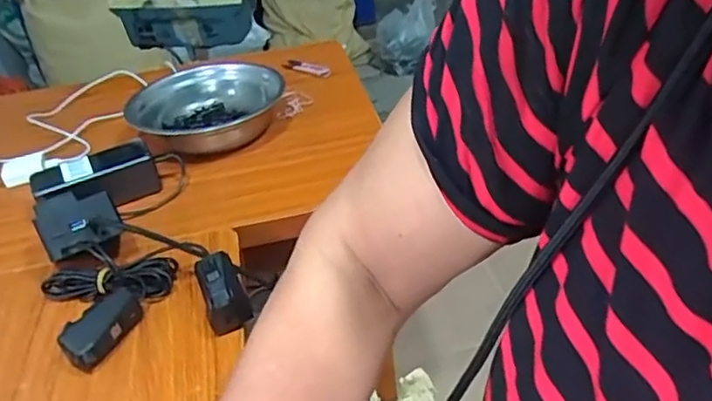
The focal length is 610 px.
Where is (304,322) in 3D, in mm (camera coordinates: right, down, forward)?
(-27, 64, 320)

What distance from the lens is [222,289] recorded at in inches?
19.72

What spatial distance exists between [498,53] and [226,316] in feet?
1.141

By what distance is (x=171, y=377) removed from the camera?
48.6cm

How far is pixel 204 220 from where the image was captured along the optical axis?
0.651 metres

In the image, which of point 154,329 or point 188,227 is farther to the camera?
point 188,227

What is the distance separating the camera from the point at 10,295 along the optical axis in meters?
0.580

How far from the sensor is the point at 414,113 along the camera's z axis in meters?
0.270

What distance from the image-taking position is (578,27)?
8.10 inches

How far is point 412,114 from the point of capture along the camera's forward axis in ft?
0.888

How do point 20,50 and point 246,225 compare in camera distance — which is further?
point 20,50

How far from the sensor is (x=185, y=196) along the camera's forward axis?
2.262 ft

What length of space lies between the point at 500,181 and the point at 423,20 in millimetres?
2133

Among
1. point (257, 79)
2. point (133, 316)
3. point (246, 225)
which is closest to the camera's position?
point (133, 316)

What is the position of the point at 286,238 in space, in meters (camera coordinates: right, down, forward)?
(-0.076, 0.042, 0.668)

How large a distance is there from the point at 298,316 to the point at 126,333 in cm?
26.1

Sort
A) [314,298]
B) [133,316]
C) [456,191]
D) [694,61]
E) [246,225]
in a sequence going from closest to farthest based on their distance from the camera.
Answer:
[694,61] < [456,191] < [314,298] < [133,316] < [246,225]

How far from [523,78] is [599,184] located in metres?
0.049

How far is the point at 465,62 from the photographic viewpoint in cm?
24.7

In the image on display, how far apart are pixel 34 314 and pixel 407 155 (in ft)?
1.436

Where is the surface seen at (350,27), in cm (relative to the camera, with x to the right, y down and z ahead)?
(-2.3, -71.0, 249.9)

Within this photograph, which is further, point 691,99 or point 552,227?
point 552,227

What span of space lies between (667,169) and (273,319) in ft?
0.690
